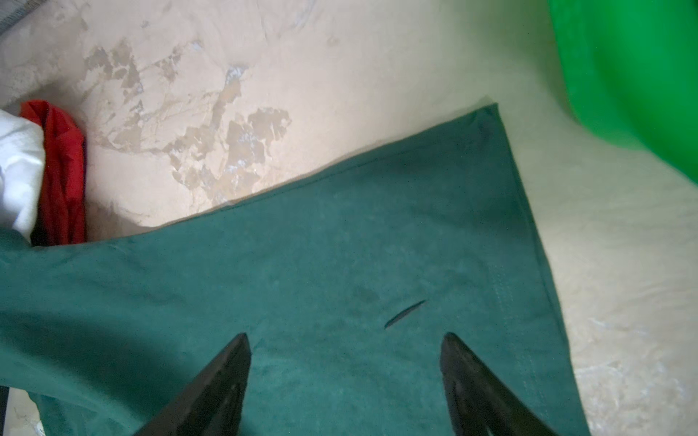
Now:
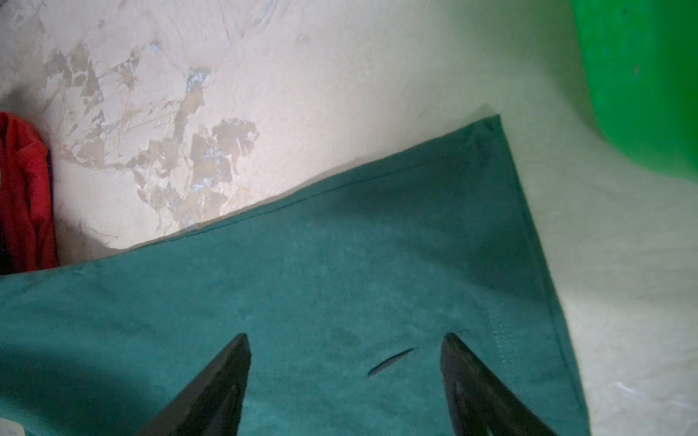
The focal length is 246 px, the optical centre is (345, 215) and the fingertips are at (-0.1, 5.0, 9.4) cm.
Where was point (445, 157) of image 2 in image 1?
[453, 137]
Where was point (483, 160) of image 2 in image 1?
[484, 139]
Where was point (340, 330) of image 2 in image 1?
[360, 288]
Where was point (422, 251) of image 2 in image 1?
[433, 216]
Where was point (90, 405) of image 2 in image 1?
[124, 367]
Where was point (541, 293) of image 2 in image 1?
[531, 247]
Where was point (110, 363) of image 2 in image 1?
[141, 330]
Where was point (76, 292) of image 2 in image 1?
[111, 265]
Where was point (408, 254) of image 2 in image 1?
[421, 219]
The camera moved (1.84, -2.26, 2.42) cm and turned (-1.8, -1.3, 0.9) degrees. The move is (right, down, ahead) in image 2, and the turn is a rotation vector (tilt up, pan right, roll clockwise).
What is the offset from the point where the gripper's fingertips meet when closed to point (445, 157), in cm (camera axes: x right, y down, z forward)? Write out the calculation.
Match in image 1: (453, 137)
Lens distortion: small, but non-square pixels can throw off triangulation
Depth by eye ≈ 12.1 cm
Right of the camera ≈ 4.9 cm
Down from the camera ≈ -2.7 cm
From the fingertips = (right, down, depth) - fingertips = (4.9, -2.7, 12.1) - (-0.1, 5.0, 9.4) = (5.0, -7.7, 2.7) cm
Between the fingers? no
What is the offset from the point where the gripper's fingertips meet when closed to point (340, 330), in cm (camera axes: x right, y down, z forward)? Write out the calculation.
Match in image 1: (360, 288)
Lens distortion: small
With the camera's turn undone = (360, 288) rotated by (1.8, 1.3, -0.9) degrees = (367, 279)
Disparity in y = 279 - 330 = -51 px
Pixels from centre = 279 - 215 = 64 px
Depth = (focal length × move down - pixels from centre × move ahead) / disparity = (246 × (-2.26) - 64 × 2.42) / (-51) = (-555.96 - 154.88) / (-51) = -710.84 / (-51) = 13.9 cm
Right of the camera ≈ -0.3 cm
Down from the camera ≈ 6.0 cm
From the fingertips = (right, down, depth) - fingertips = (-0.3, 6.0, 13.9) - (-0.1, 5.0, 9.4) = (-0.2, 1.0, 4.5) cm
Between the fingers? no
